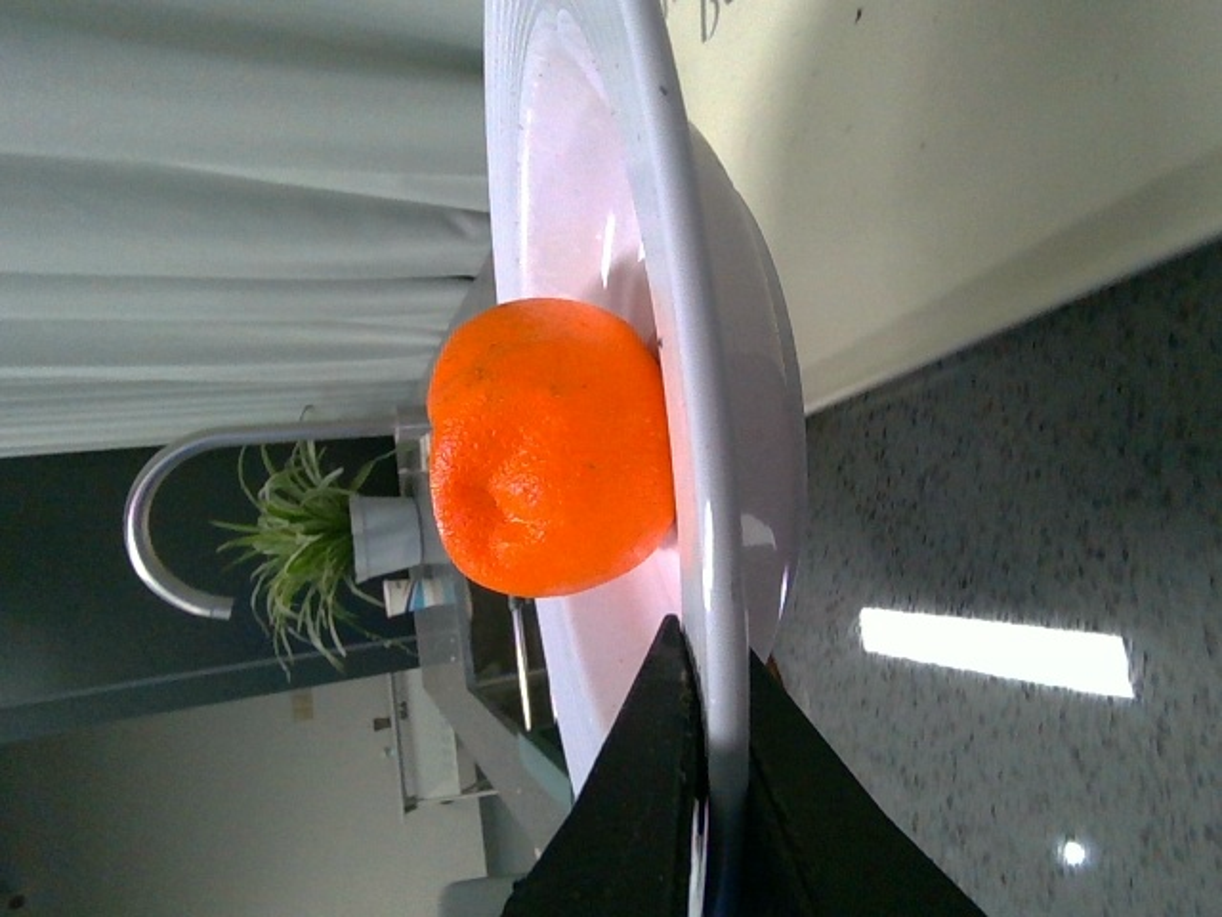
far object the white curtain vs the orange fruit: the white curtain
